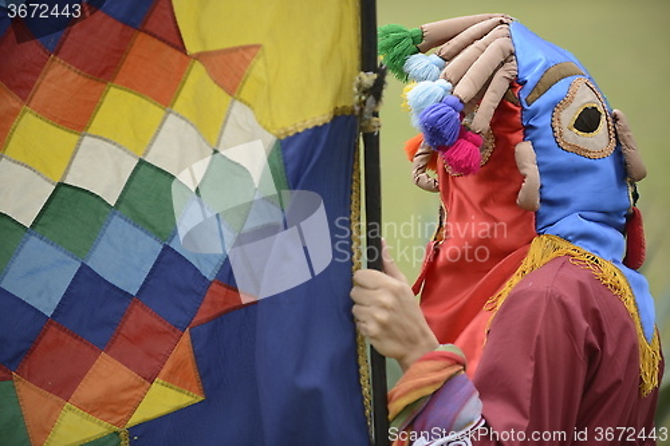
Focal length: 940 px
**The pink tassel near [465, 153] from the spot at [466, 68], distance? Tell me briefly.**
Roughly 10.1 cm.

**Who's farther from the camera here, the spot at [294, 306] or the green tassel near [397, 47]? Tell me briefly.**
The green tassel near [397, 47], by depth.

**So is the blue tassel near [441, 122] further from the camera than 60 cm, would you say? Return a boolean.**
True

